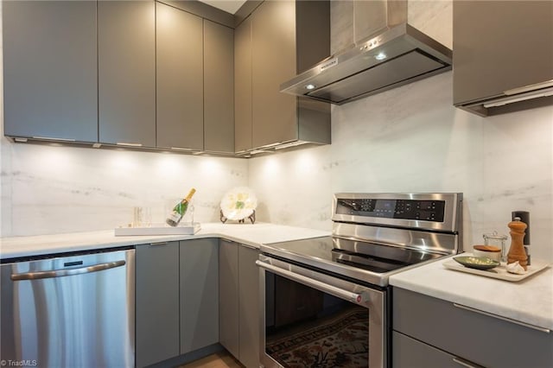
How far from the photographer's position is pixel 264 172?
266cm

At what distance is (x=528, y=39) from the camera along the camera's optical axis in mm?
957

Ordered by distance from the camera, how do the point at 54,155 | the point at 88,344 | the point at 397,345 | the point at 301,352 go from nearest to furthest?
the point at 397,345 < the point at 301,352 < the point at 88,344 < the point at 54,155

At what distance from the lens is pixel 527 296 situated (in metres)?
0.79

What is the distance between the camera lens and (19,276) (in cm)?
143

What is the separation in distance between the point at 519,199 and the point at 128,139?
7.29 feet

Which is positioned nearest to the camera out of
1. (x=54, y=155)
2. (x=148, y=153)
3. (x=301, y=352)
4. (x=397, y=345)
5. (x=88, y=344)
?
(x=397, y=345)

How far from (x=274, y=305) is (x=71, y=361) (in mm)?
1125

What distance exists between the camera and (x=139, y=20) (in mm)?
2057

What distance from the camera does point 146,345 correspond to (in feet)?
5.81

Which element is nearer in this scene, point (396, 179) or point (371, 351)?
point (371, 351)

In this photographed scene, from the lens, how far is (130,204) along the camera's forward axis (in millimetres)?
2285

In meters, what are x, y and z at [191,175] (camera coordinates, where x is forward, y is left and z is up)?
(2.58, 0.76, 0.07)

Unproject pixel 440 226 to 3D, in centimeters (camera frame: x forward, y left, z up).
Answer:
(136, -77, -20)

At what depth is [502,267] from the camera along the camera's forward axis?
1.04 m

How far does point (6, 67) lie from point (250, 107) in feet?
4.83

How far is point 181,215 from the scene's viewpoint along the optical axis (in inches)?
82.2

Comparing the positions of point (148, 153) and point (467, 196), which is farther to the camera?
point (148, 153)

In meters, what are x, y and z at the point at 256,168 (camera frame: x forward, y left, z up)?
(2.78, 0.19, 0.15)

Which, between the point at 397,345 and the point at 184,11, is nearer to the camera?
the point at 397,345

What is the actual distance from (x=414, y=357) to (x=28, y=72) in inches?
93.7

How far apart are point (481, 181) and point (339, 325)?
0.90 m

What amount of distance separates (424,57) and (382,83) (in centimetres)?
33
